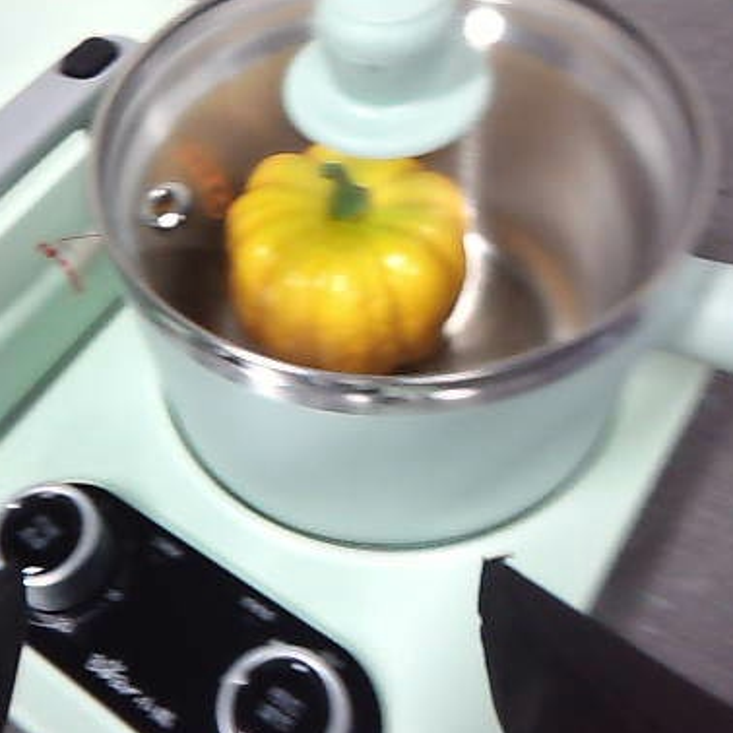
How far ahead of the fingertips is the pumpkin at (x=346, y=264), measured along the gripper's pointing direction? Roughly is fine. about 6 inches
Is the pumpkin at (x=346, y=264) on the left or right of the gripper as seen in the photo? right
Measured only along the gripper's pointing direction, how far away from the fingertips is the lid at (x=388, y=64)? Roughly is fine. about 4 inches
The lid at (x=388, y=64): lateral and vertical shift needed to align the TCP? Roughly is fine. 1 inch to the right and 3 inches up
